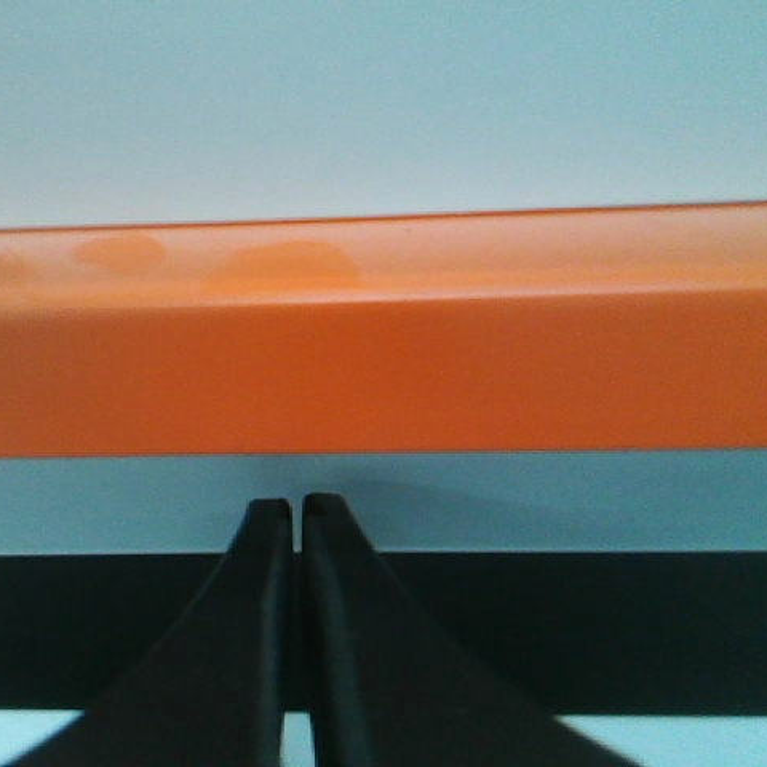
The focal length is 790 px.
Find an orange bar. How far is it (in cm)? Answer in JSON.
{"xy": [631, 326], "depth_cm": 8.6}
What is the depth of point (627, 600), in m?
0.137
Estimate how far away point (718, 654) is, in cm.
14.0
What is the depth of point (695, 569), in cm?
13.5
